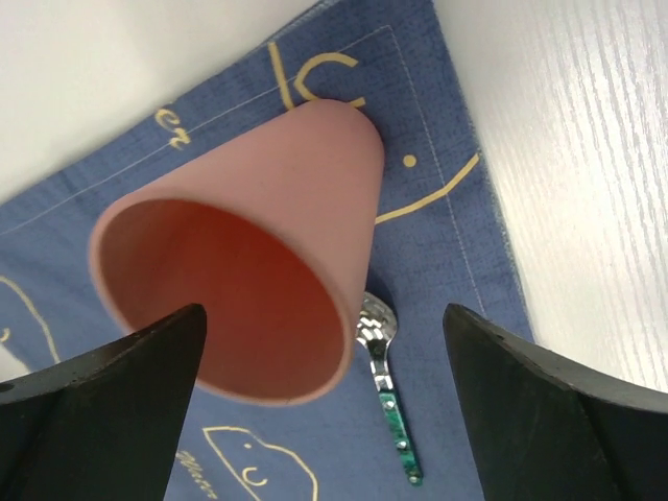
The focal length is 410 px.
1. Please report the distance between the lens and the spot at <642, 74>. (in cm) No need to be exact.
about 16 cm
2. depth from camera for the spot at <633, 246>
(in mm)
about 198 mm
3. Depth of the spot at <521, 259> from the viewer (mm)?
about 219 mm
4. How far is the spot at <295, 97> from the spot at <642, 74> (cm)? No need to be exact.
about 15 cm
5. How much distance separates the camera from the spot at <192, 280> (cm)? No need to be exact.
about 16 cm
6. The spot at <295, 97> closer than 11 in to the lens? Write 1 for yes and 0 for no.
1
